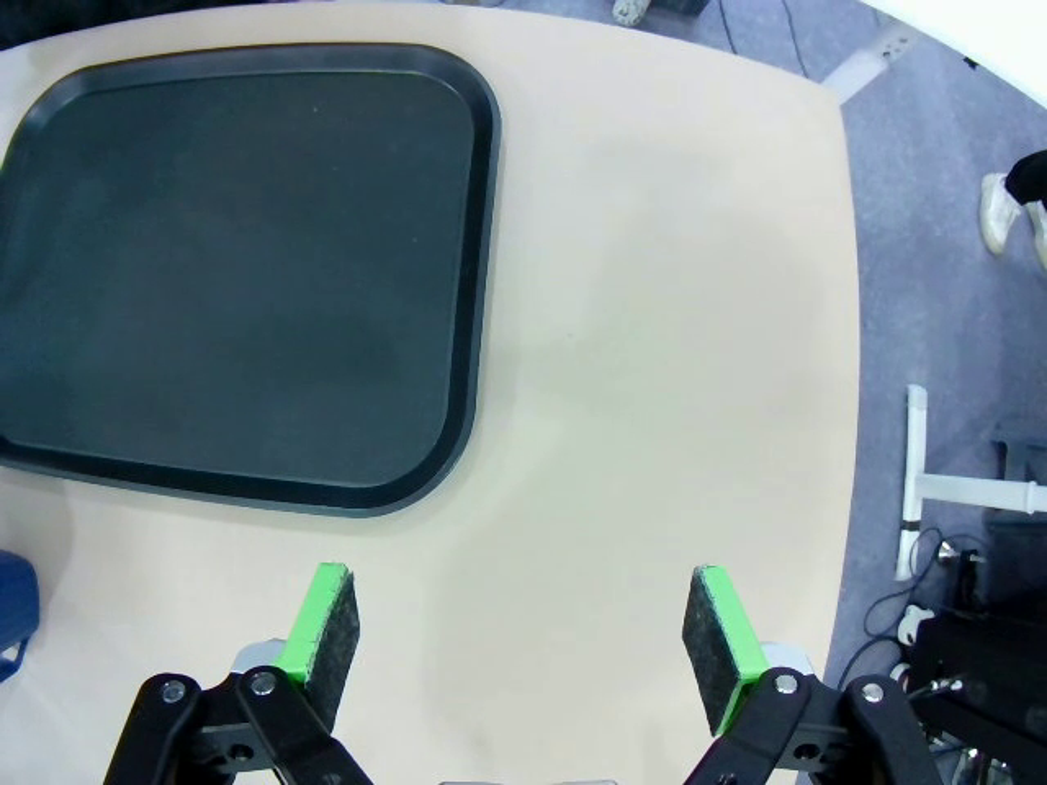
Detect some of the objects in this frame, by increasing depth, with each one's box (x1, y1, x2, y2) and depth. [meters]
1. black plastic tray: [0, 44, 499, 515], 0.294 m
2. white metal table leg: [823, 21, 921, 105], 0.522 m
3. white metal table leg: [895, 384, 1047, 581], 1.237 m
4. white shoe: [980, 173, 1021, 255], 1.284 m

